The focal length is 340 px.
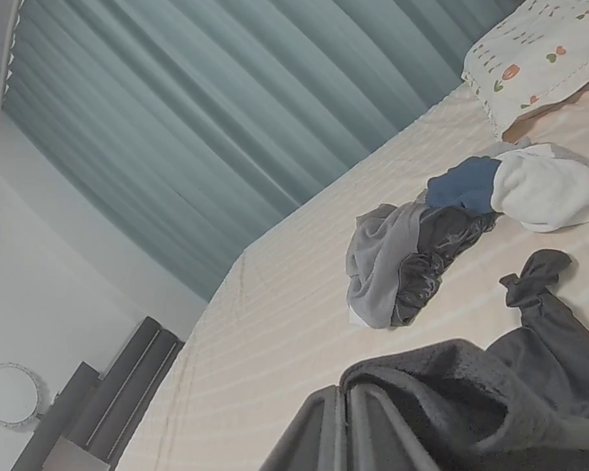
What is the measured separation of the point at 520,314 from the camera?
370 mm

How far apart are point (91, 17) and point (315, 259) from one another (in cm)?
209.9

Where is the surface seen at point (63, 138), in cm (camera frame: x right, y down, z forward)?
(-196.3, -77.6, 251.8)

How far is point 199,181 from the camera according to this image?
2304 mm

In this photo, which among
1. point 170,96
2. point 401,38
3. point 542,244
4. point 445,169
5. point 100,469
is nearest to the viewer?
point 542,244

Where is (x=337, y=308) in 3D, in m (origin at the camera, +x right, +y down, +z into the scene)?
(0.095, 0.168, 0.758)

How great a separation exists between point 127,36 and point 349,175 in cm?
160.7

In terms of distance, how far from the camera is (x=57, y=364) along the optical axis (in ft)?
8.02

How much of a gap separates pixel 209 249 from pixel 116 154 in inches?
40.73

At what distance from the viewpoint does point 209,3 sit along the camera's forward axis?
1.51 meters

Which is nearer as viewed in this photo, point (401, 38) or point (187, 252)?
point (401, 38)

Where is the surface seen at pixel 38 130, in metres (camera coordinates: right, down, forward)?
(-2.305, -0.883, 2.576)

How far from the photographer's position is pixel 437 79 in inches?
55.50

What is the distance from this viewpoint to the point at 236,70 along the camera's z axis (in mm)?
1711

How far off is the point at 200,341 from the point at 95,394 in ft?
5.26

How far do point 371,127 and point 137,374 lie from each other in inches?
100.73

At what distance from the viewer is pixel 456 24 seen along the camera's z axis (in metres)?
1.25

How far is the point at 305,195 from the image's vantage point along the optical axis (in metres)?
2.09

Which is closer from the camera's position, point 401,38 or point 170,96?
point 401,38

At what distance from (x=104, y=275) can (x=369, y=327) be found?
2783 millimetres

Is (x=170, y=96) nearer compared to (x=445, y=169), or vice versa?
(x=445, y=169)

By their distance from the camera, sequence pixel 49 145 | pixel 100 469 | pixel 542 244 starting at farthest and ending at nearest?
1. pixel 49 145
2. pixel 100 469
3. pixel 542 244

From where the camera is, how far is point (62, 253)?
270.7cm
